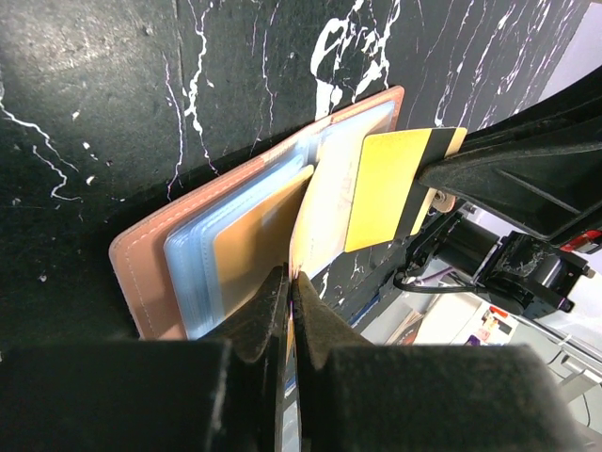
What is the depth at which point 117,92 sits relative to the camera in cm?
8.5

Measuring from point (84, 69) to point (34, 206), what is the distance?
1.31 inches

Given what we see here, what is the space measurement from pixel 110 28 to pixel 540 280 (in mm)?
446

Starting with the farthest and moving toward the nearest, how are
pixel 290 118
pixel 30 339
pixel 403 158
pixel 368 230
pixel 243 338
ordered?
1. pixel 368 230
2. pixel 403 158
3. pixel 290 118
4. pixel 30 339
5. pixel 243 338

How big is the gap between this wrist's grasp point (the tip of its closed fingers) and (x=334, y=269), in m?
0.111

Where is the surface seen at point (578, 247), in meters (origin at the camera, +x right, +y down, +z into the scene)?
(0.151, 0.010, 0.194)

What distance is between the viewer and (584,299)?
382mm

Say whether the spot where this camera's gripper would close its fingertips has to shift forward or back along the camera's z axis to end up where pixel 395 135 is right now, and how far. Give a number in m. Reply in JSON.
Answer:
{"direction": "forward", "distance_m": 0.025}

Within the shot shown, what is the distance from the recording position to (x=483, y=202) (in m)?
0.200

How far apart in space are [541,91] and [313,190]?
0.529 m

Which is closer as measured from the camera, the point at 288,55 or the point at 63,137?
the point at 63,137

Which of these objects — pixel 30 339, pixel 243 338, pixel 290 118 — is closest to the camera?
pixel 243 338

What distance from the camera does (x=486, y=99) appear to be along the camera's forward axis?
32.5 centimetres

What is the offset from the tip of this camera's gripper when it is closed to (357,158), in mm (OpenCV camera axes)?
(32, -53, 29)

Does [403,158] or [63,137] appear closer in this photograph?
[63,137]

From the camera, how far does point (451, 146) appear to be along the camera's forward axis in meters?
0.188

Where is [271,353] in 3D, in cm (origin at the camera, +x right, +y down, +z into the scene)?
(-0.4, 2.4, 7.0)

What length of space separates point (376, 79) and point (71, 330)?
15.6 cm

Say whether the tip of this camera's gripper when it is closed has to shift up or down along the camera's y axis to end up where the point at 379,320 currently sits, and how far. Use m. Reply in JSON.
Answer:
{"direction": "down", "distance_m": 0.105}

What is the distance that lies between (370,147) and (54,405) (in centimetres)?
16.5

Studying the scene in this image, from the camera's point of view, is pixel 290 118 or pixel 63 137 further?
pixel 290 118

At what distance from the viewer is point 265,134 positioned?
0.431 feet

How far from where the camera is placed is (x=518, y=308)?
40.2 cm

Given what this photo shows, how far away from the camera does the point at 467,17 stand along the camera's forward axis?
20.7 centimetres

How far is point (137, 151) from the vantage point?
9.7 cm

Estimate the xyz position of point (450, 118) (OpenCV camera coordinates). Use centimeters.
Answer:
(11.7, -8.3, 27.6)
